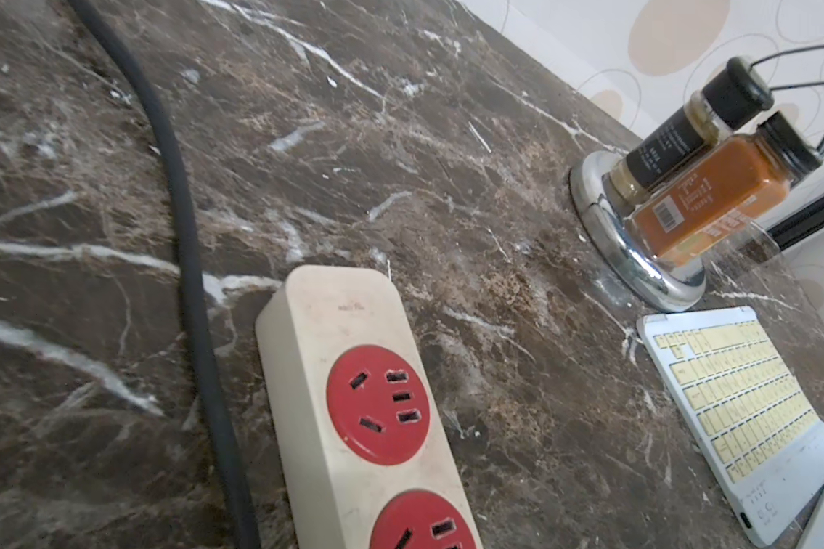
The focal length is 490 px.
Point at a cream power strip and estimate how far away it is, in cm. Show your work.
Position in the image: (380, 505)
Edge pixels: (299, 545), (463, 492)
Apparent size = sqrt((463 - 299)^2 + (545 - 492)^2) = 172 px
True size ≈ 5.1 cm
Depth = focal length * true size / apparent size = 490 * 5.1 / 172 = 14.5 cm
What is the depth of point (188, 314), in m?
0.160
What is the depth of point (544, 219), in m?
0.347
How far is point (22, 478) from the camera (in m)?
0.119
